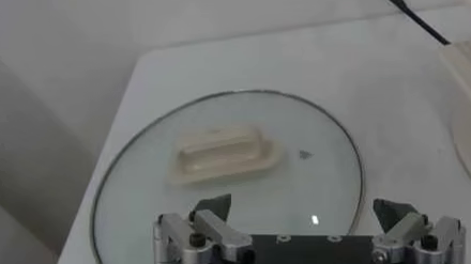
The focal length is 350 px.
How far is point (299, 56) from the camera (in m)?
0.524
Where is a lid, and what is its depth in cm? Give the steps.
Pixel: (298, 199)
Edge pixels: (92, 242), (347, 134)
Size in pixels = sqrt((347 - 92)^2 + (242 - 134)^2) = 277 px
Actual size: about 27.8 cm
Depth = focal length * actual size / size in pixels = 350 * 27.8 / 277 = 35.1 cm
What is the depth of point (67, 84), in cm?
60.2
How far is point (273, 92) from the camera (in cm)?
46.0
